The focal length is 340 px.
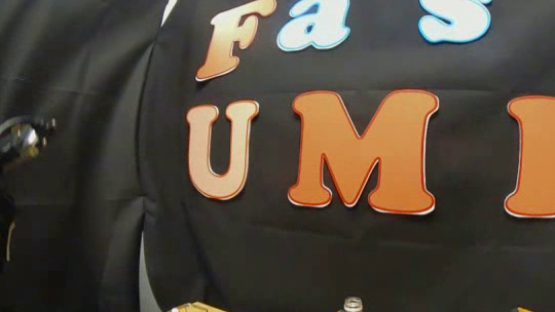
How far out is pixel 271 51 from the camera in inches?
38.57

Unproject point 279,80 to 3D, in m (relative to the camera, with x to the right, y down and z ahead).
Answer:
(-0.007, -0.241, 0.940)

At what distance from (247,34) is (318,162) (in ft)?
1.896

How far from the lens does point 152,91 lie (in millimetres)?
1252

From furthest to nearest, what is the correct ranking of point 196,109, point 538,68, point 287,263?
point 196,109, point 287,263, point 538,68

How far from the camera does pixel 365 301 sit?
2.440ft

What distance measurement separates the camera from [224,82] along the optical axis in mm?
1062

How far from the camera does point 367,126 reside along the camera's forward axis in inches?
30.52

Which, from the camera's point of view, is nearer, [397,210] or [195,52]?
[397,210]

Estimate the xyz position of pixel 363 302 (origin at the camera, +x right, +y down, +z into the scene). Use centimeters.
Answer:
(18.8, 42.1, 74.6)

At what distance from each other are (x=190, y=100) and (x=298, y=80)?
17.56 inches

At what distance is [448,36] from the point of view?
70.3cm

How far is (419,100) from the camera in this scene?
0.714 meters

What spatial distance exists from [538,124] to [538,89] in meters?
0.102

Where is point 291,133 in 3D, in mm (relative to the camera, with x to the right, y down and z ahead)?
(36, -66, 887)

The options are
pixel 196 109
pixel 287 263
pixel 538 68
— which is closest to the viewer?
pixel 538 68

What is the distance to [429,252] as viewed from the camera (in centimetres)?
67.1

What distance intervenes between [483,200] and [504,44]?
0.449m

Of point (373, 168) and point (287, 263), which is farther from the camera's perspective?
point (287, 263)

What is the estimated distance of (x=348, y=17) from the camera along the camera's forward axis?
2.840 ft

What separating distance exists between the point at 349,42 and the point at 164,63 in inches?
31.13

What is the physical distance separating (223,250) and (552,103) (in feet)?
3.371

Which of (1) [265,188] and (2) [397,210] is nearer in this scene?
(2) [397,210]
